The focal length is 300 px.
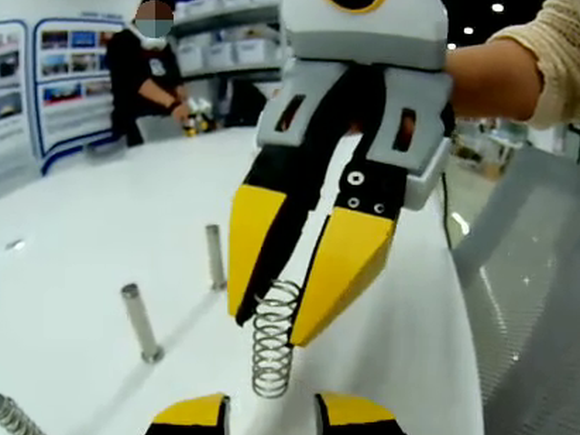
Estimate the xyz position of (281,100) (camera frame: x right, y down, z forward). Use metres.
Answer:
(-0.003, -0.054, 0.132)

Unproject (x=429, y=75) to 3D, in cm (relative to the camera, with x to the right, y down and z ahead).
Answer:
(6.5, -6.7, 11.7)

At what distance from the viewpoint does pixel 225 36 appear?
3.470m

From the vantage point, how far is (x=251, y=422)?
0.438 ft

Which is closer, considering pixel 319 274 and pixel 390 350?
pixel 319 274

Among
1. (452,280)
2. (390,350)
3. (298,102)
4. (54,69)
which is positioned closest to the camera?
(298,102)

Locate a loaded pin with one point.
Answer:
[26, 430]

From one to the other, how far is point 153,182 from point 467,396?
2.096 feet

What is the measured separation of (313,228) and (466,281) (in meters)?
0.198

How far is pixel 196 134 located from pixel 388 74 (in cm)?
148.0

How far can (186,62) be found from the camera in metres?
2.527

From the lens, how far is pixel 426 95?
0.113 m

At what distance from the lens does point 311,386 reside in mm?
159

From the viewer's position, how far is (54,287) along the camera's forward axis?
0.234 metres

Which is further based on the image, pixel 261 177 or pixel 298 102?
pixel 298 102

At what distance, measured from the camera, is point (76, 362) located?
15.5 centimetres

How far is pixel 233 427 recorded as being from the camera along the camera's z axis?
5.12 inches

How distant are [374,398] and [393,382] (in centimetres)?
1.9
